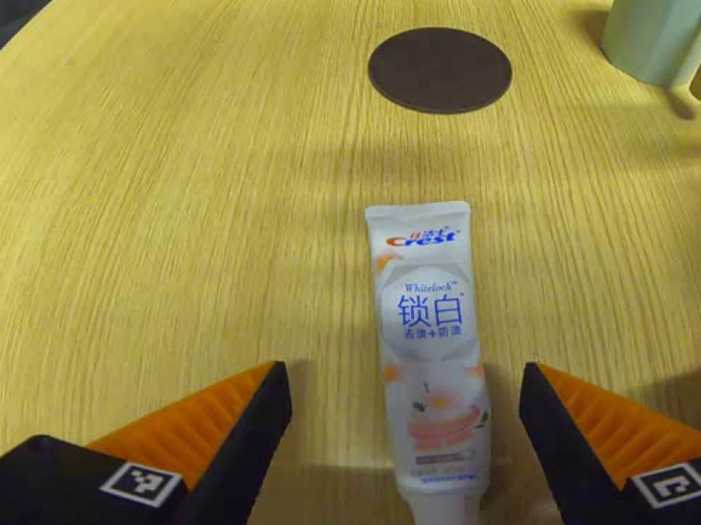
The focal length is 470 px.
distance from the surface at (507, 50) to the surface at (264, 287) is roughly 9 inches
distance from the surface at (333, 491) to the surface at (227, 49) is roughly 13 inches
distance from the surface at (187, 387) to the surface at (454, 10) is roughly 13 inches
The distance from the camera to the surface at (320, 159) is 10 inches.
